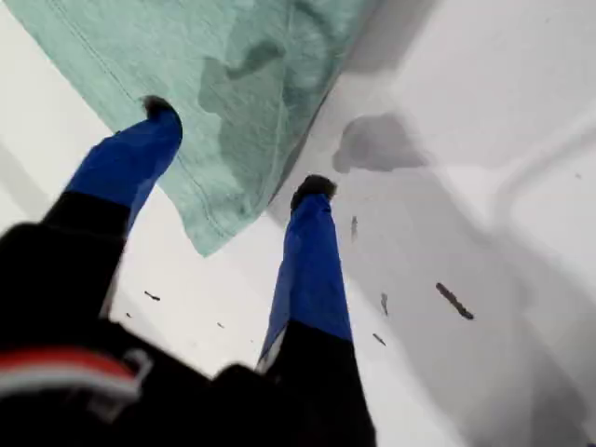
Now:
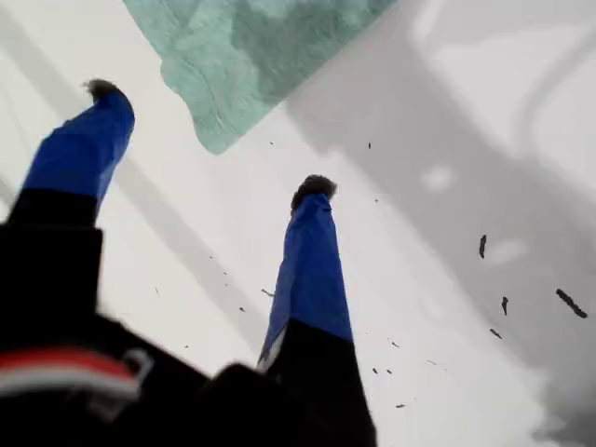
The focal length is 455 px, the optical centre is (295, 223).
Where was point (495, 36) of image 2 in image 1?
out of view
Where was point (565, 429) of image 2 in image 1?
out of view
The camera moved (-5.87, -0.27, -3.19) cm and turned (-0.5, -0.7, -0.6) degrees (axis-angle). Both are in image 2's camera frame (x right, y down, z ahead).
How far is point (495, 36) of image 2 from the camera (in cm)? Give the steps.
Same point in image 1: out of view, so can't triangulate
Estimated depth ≈ 15.0 cm
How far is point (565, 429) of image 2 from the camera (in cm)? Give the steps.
Same point in image 1: out of view, so can't triangulate
Estimated depth ≈ 21.7 cm
